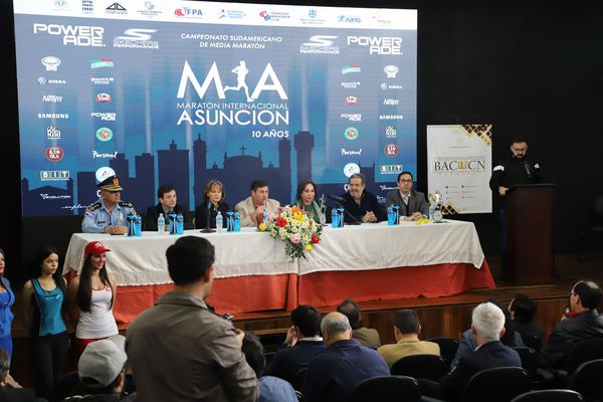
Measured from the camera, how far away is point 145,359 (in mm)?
2223

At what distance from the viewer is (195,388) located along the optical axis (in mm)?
2152

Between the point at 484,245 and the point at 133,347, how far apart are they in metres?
7.59

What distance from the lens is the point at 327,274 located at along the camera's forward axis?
21.2ft

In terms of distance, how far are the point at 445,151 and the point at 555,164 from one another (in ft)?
5.32

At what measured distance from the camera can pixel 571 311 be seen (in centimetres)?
460

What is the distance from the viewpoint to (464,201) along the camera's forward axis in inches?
353

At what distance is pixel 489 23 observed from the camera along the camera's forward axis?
9.30 m

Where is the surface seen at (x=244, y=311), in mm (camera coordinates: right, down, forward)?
(-449, 870, 6191)

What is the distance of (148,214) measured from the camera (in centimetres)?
646

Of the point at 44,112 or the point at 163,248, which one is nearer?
the point at 163,248

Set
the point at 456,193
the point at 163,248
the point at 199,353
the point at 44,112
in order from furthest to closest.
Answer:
the point at 456,193
the point at 44,112
the point at 163,248
the point at 199,353

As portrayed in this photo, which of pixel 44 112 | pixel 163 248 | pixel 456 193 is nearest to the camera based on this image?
pixel 163 248

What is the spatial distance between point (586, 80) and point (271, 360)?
7.01 metres

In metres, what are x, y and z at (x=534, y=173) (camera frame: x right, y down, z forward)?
(2.30, -0.27, 7.76)

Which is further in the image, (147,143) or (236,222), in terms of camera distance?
(147,143)

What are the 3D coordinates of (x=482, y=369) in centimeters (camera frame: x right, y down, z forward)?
(82, 76, 353)

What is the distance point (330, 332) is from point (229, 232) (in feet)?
9.37

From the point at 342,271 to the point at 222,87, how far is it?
103 inches

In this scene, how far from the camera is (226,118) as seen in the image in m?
8.12

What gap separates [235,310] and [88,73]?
2944 millimetres

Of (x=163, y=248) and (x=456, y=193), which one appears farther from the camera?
(x=456, y=193)

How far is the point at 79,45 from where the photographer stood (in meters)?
7.48
